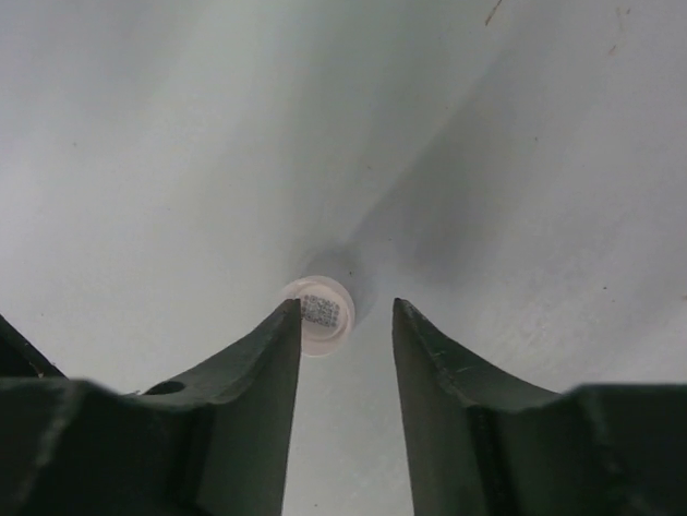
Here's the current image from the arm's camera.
Question: What's the range from the camera to the white bottle cap at (x=321, y=315)?
a: 7 inches
b: 1 inch
c: 2 inches
d: 3 inches
Answer: a: 7 inches

Question: Point (x=274, y=493) further away than point (x=219, y=189)?
a: No
b: Yes
Answer: a: No

Question: Determine whether point (x=321, y=250) is positioned farther from the camera than point (x=421, y=489).
a: Yes
b: No
Answer: a: Yes

Question: Point (x=421, y=489) from the white bottle cap at (x=321, y=315), distance?
a: 3 inches
b: 2 inches
Answer: a: 3 inches

Question: What is the depth value of point (x=168, y=159)?
a: 7 inches
b: 3 inches
c: 2 inches
Answer: a: 7 inches

